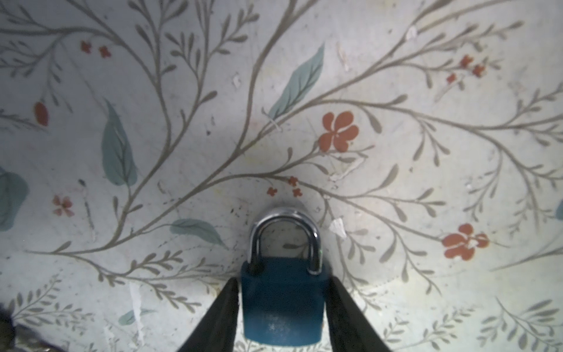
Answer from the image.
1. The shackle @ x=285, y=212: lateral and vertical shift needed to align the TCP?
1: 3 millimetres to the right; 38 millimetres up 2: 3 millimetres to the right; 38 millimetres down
1: 3 millimetres to the right; 38 millimetres up
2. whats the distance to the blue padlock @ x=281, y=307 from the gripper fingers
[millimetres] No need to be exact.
11 millimetres.
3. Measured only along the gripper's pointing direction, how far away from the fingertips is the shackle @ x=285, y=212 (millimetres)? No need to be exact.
6 millimetres.
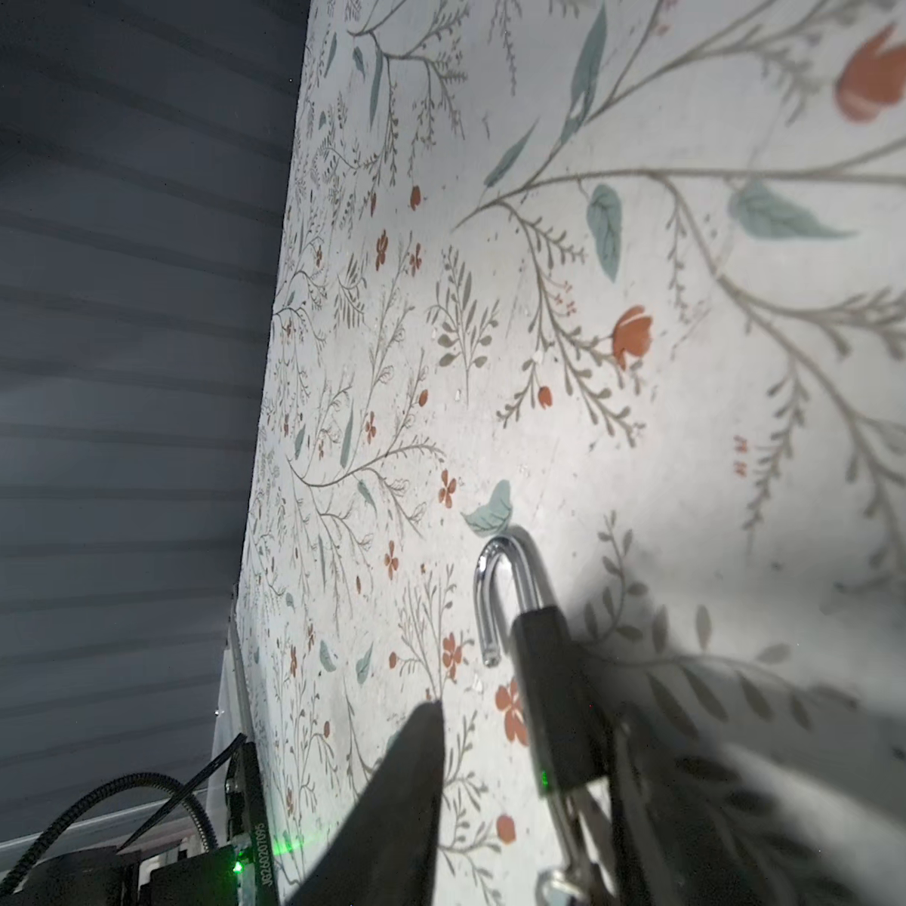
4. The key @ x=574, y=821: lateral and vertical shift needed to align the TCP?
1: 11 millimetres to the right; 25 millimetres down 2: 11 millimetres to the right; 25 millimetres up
1: 11 millimetres to the right; 25 millimetres down
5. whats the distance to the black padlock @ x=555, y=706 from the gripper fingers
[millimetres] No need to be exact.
12 millimetres.
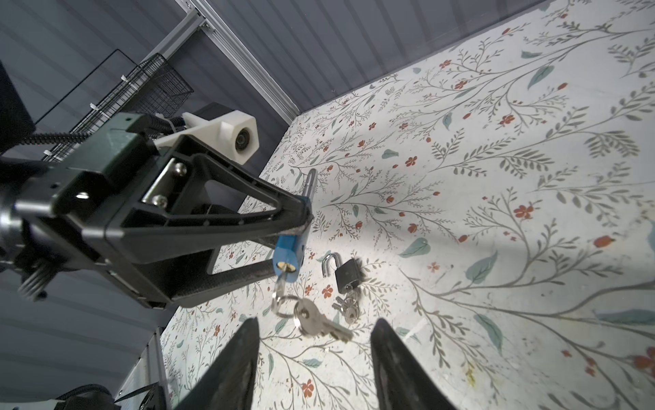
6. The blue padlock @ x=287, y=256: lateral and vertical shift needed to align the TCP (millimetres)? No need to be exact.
13 millimetres to the left; 10 millimetres up.
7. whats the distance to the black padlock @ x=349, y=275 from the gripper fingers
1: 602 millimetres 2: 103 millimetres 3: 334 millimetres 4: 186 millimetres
4: 186 millimetres
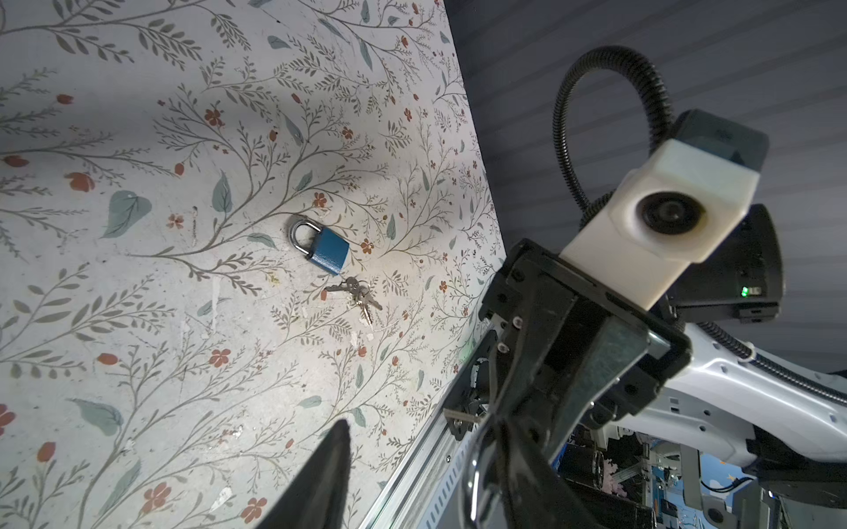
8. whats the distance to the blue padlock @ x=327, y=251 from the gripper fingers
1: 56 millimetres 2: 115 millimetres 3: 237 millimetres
3: 237 millimetres
